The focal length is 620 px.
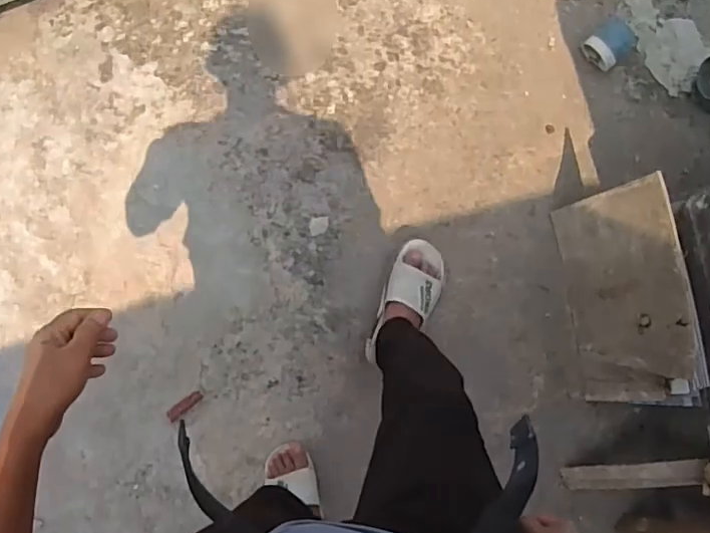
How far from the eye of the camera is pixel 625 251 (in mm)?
1151

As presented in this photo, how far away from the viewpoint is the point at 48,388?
470mm

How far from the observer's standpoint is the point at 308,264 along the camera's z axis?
4.364ft

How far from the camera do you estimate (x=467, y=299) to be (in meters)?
1.332

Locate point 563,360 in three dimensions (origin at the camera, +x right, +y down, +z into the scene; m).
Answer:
(0.473, 0.201, 1.327)

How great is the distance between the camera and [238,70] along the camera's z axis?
1.347m

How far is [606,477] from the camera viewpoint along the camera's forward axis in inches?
46.60

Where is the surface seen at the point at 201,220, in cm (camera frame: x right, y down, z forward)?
(-33.1, -10.4, 131.2)

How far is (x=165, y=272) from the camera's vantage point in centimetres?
128.1

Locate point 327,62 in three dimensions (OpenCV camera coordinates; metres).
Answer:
(-0.056, -0.472, 1.372)

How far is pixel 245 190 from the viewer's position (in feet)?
4.325

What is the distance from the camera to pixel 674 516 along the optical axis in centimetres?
119.3

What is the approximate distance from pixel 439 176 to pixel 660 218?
0.501 meters
